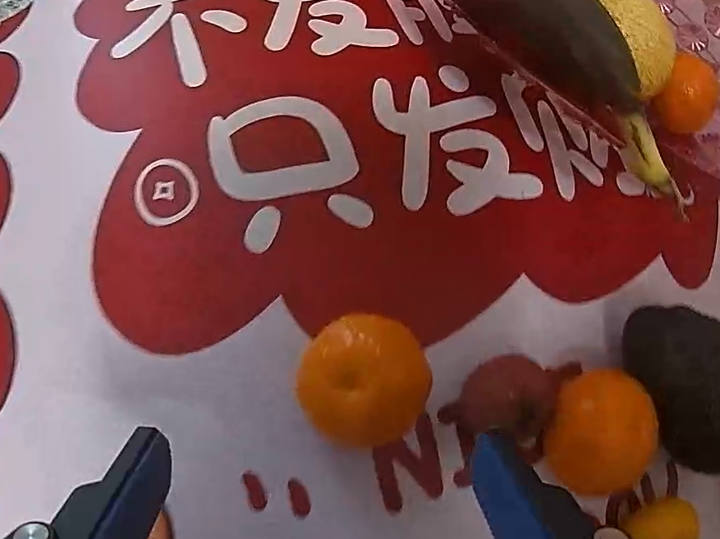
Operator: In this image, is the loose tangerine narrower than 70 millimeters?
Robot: yes
